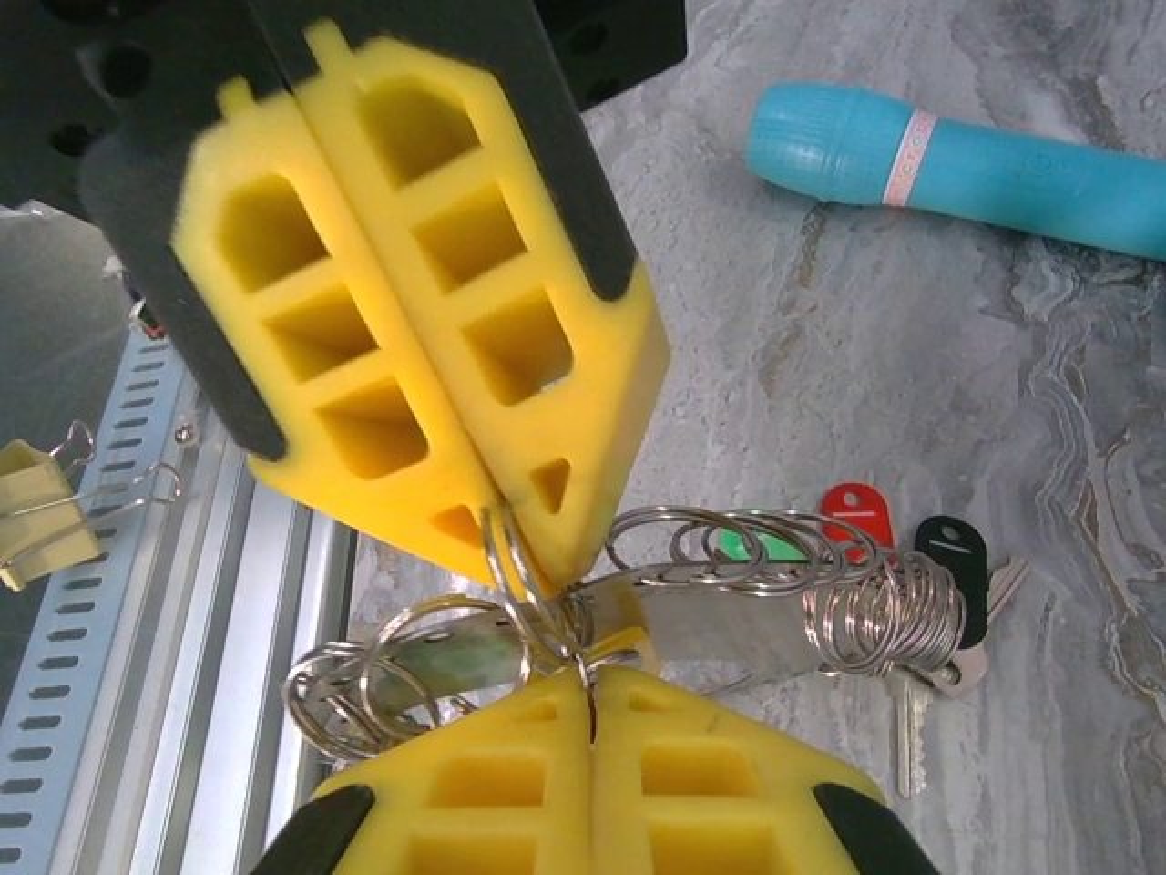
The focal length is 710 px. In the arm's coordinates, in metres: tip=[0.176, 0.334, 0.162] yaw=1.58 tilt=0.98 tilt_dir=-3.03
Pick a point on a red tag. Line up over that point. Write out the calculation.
Red tag: at (851, 502)
Going straight down, the gripper lands at: (669, 790)
Error right in the picture ≈ 0.070 m
Error up in the picture ≈ 0.086 m
Picture right, in the arm's axes = (cos(yaw), sin(yaw)) = (cos(1.58), sin(1.58)) = (-0.009, 1.000)
Picture up, in the arm's axes = (-sin(yaw), cos(yaw)) = (-1.000, -0.009)
Move = error right · picture right + error up · picture up = 0.070 · (-0.009, 1.000) + 0.086 · (-1.000, -0.009) = (-0.087, 0.069) m
Goal = tip + move = (0.176, 0.334) + (-0.087, 0.069) = (0.089, 0.403) m
Distance to move = √((-0.087)² + 0.069²) = 0.111 m
Lined up before moving (within 0.02 m)? 0.111 ≥ 0.02, so no
